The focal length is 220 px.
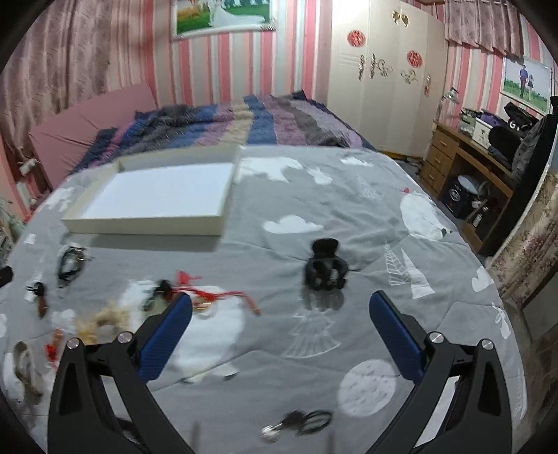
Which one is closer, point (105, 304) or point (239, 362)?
point (239, 362)

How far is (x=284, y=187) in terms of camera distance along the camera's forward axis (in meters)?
0.367

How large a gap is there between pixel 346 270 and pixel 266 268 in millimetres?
90

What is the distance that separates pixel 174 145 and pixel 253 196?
1049 millimetres

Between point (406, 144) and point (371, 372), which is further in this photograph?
point (406, 144)

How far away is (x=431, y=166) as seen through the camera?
181.7cm

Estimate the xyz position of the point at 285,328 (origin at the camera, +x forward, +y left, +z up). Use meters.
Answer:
(0.191, -0.006, -0.095)

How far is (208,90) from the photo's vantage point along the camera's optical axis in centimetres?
227.8

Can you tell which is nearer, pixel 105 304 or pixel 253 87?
pixel 105 304

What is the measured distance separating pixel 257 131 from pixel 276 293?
1227 millimetres

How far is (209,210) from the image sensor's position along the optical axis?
31.9 centimetres

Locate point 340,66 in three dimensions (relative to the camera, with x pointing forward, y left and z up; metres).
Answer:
(1.695, -0.629, 1.697)

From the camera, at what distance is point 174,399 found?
12.8cm

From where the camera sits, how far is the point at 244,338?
18.1 centimetres

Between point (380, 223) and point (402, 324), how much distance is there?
259mm

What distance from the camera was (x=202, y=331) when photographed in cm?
18.3

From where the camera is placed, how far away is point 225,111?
1.602 meters

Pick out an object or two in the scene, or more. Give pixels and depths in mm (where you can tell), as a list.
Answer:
- red cord bracelet (215, 297)
- tray (146, 223): 256 mm
